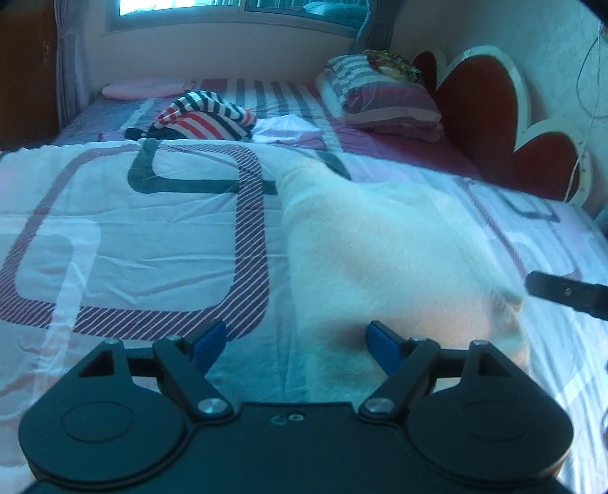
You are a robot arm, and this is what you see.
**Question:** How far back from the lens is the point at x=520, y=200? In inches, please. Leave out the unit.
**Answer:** 16.5

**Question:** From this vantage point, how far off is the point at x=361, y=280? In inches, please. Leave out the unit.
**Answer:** 6.9

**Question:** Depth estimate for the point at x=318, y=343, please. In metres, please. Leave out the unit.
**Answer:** 0.157

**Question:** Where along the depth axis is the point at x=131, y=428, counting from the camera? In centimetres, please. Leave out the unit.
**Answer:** 4.7

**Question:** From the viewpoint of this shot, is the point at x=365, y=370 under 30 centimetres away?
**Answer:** Yep

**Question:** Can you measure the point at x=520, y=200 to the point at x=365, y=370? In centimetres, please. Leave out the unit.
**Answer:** 51.9

